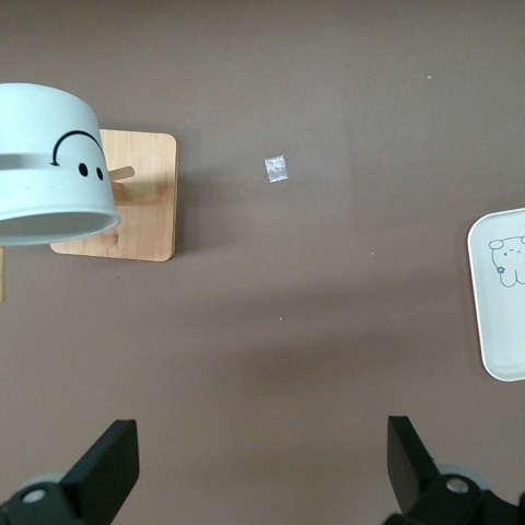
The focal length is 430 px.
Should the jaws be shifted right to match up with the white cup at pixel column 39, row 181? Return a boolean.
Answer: False
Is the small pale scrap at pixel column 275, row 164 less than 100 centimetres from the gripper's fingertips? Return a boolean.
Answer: True
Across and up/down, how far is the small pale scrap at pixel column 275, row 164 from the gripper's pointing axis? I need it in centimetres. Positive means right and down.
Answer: (-1.2, -15.8)
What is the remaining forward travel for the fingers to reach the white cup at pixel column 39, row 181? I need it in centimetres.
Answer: 10.2
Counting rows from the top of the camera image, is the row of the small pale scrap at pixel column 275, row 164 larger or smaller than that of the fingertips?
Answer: Smaller
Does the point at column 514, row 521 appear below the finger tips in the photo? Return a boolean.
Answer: True
